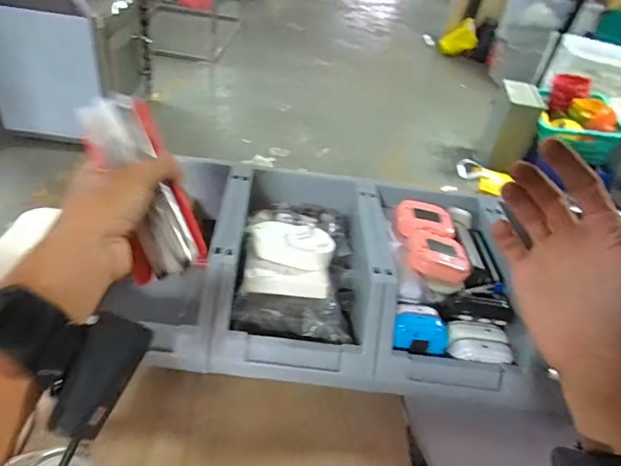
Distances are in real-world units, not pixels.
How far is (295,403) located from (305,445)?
1.52 inches

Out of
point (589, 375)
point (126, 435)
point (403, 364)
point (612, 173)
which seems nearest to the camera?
point (589, 375)

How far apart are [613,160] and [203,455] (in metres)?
2.435

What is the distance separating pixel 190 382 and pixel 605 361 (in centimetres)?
33.7

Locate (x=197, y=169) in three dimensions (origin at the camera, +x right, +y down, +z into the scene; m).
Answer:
(-0.145, -0.082, 0.568)

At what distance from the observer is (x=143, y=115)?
1.172 ft

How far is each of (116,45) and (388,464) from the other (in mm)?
2295

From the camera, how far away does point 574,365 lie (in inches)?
11.34

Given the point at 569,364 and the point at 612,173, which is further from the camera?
the point at 612,173

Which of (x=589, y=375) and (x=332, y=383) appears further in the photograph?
(x=332, y=383)

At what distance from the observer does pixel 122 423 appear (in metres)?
0.393

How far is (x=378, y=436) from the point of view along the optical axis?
1.409ft

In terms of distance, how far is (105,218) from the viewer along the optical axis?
0.937 ft

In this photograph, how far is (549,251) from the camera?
32.0 cm

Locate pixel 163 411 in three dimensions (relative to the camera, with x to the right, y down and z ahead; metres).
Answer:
(-0.137, 0.166, 0.410)

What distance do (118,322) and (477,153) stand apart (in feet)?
9.104

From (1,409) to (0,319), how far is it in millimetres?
46

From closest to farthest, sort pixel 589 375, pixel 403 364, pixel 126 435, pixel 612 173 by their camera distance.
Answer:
pixel 589 375 → pixel 126 435 → pixel 403 364 → pixel 612 173

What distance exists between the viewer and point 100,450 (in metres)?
0.372

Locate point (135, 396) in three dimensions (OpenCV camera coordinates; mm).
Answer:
(-165, 154, 412)

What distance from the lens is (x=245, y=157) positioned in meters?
2.097

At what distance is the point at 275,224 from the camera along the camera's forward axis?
491 millimetres

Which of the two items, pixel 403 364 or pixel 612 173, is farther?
pixel 612 173
